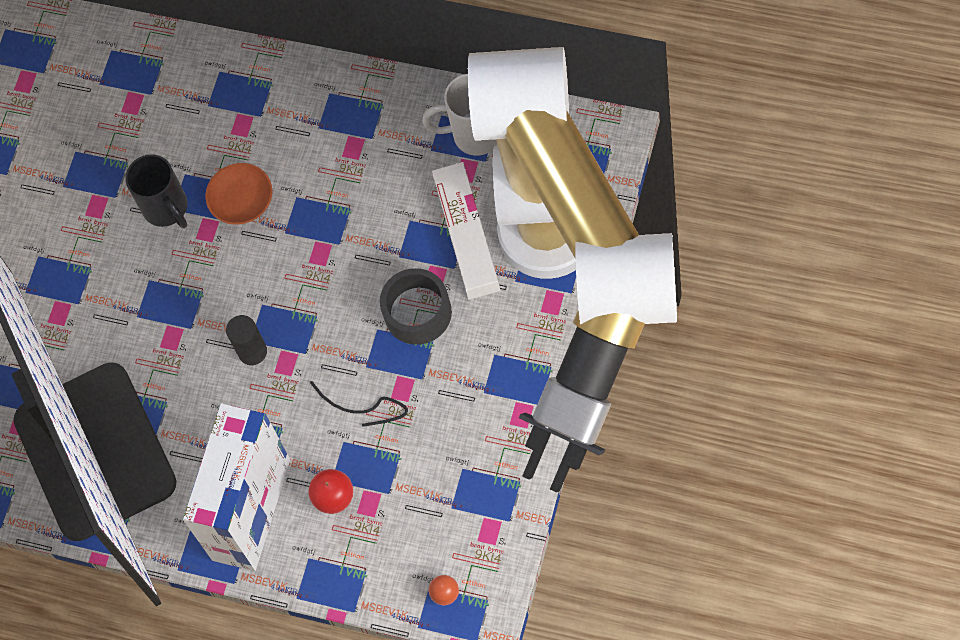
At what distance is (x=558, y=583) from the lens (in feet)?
13.005

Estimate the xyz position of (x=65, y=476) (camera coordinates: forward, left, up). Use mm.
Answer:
(3328, 565, -213)

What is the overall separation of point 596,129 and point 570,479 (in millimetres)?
783

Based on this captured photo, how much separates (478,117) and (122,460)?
30.59 inches

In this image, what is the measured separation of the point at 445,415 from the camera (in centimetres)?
331.6

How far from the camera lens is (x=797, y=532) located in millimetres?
3955

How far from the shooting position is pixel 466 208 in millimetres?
3389

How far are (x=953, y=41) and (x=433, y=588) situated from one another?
161.8 cm

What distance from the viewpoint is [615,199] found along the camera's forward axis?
288.7cm

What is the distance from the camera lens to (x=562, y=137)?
2888mm

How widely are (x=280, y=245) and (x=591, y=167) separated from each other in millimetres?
691

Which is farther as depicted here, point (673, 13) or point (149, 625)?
point (673, 13)

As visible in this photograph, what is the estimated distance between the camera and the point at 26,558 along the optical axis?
4072 mm

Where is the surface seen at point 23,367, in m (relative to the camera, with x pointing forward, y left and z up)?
(2.962, 0.554, -0.058)

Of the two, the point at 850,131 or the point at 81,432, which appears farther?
the point at 850,131

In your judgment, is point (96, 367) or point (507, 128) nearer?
point (507, 128)

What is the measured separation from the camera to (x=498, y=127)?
2912mm
